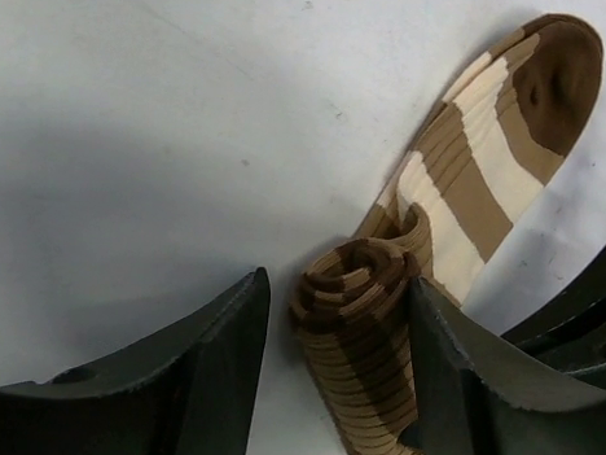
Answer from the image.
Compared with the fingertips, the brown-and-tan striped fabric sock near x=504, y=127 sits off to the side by 6 centimetres right.
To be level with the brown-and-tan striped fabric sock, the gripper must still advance 8 centimetres.
